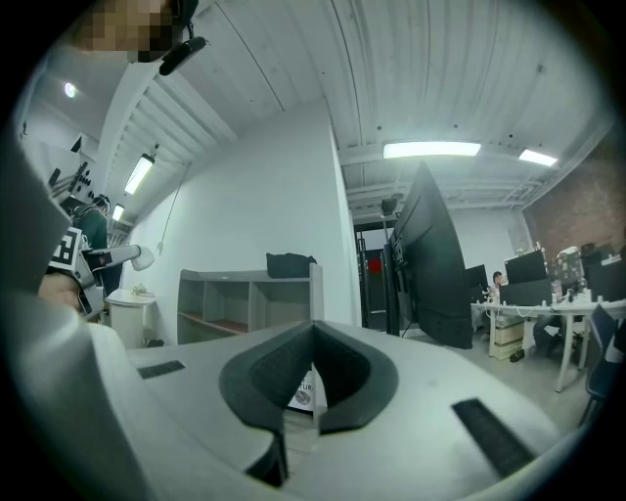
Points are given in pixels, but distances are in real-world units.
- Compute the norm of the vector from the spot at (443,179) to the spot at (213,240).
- approx. 3.096 m
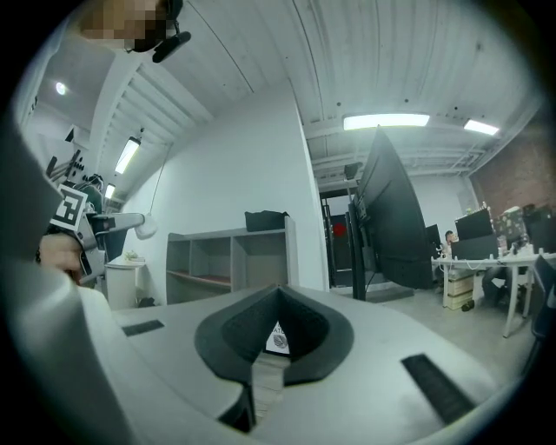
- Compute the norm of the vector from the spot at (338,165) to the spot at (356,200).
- approx. 1.588 m
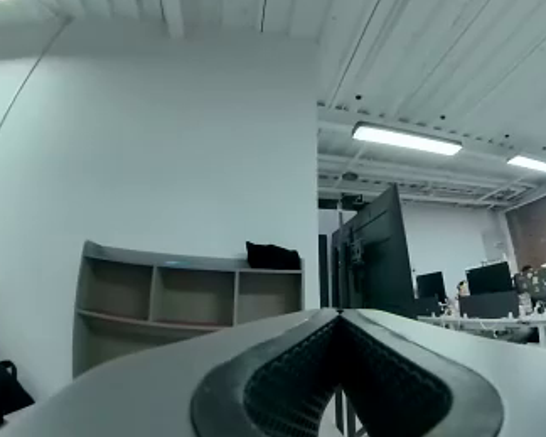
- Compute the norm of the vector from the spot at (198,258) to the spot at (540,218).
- approx. 5.727 m
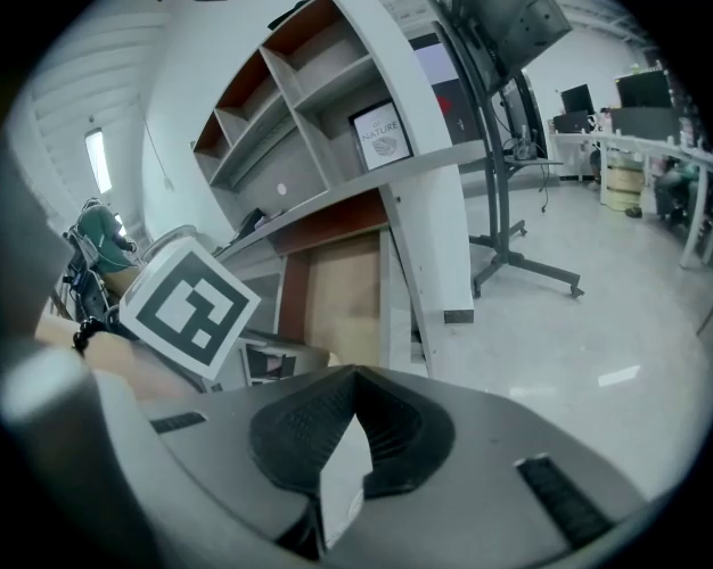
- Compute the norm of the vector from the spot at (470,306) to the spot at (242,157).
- approx. 1.200 m
